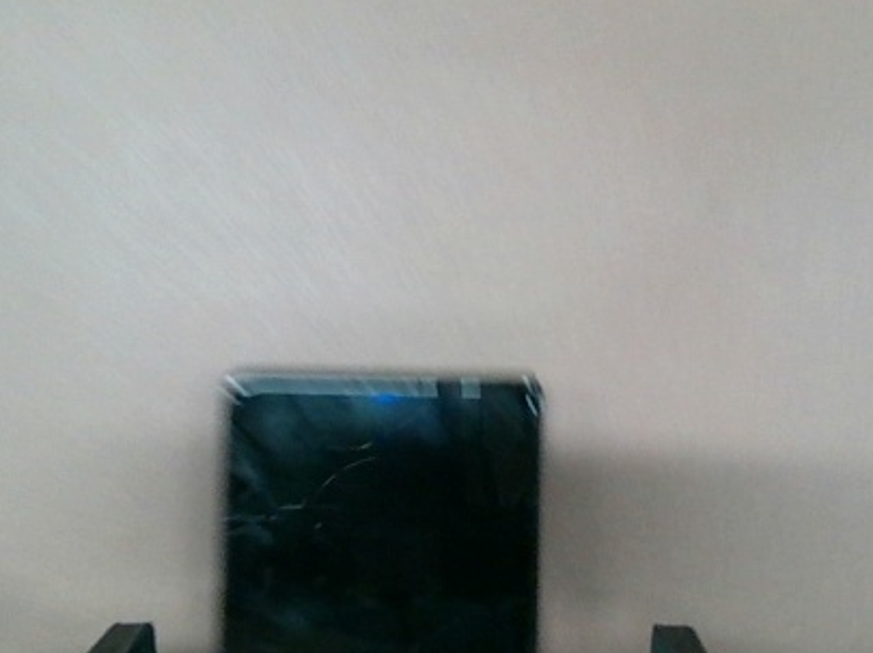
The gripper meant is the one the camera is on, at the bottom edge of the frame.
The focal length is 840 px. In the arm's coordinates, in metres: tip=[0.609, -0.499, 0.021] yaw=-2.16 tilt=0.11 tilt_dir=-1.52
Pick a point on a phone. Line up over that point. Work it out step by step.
Phone: pixel (382, 602)
Spot straight below the gripper: (404, 644)
Offset right in the image ≈ -0.004 m
Offset up in the image ≈ 0.013 m
Image right, in the arm's axes = (cos(yaw), sin(yaw)) = (cos(-2.16), sin(-2.16)) = (-0.556, -0.831)
Image up, in the arm's axes = (-sin(yaw), cos(yaw)) = (0.831, -0.556)
Move = offset right * image right + offset up * image up = -0.004 * (-0.556, -0.831) + 0.013 * (0.831, -0.556) = (0.013, -0.004) m
Target = tip + move = (0.609, -0.499) + (0.013, -0.004) = (0.622, -0.503) m
Distance to move = sqrt(0.013^2 + (-0.004)^2) = 0.014 m
Lined up before moving (within 0.02 m)? 0.014 < 0.02, so yes
